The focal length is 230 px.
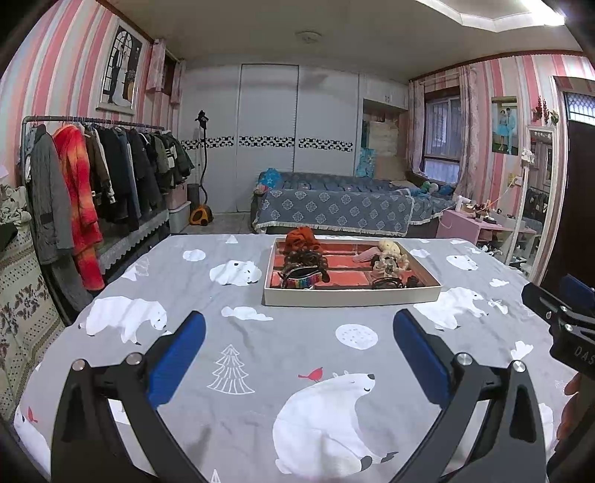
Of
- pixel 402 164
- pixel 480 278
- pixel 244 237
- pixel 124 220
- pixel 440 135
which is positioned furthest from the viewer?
pixel 402 164

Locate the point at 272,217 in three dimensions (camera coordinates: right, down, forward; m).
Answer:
(-0.198, -0.200, 1.730)

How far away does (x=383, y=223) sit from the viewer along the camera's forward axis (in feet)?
6.156

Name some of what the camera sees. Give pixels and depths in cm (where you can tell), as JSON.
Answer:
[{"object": "rainbow-striped band", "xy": [302, 283]}, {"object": "clothes rack", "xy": [93, 178]}, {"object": "sofa", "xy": [335, 208], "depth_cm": 178.1}, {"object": "grey cloth", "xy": [260, 353], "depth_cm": 27.6}, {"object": "cream-walled tray", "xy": [350, 297], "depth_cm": 37.2}, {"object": "orange scrunchie", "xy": [302, 237], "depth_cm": 53.6}]

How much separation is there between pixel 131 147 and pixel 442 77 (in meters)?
3.986

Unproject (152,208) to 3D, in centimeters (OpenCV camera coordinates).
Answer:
(-153.7, -37.3, 205.4)

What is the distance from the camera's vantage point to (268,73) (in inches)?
115.05

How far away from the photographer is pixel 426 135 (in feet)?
10.232

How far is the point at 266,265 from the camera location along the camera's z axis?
513 millimetres

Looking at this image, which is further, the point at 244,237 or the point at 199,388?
the point at 244,237

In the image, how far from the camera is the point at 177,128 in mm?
3062

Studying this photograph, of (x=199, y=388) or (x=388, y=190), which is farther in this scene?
(x=388, y=190)

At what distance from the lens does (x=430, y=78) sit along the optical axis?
97.72 inches

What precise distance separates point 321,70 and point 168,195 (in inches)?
120.67

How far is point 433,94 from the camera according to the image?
2.646m

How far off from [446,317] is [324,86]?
153.10 inches

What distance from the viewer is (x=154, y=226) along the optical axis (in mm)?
2084

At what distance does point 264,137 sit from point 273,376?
3.660 m
